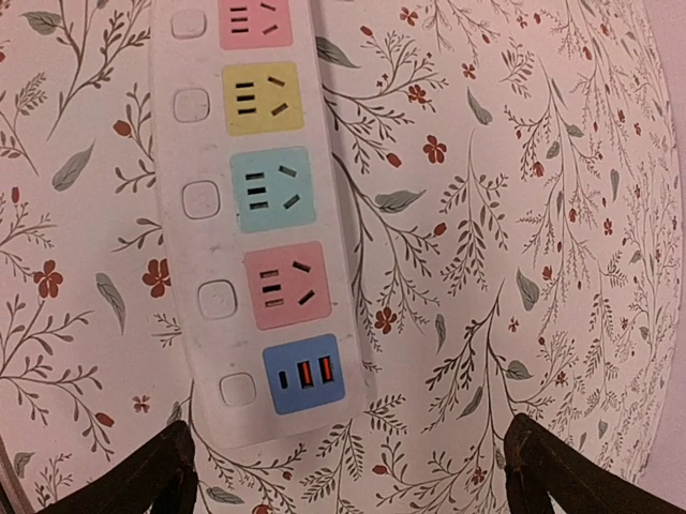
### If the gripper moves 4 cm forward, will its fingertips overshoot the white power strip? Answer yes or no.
no

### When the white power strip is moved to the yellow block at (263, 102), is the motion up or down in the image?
up

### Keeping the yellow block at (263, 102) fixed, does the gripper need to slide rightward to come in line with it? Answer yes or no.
no

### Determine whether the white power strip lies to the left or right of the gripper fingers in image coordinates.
left

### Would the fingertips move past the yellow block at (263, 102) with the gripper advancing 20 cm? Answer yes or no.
yes

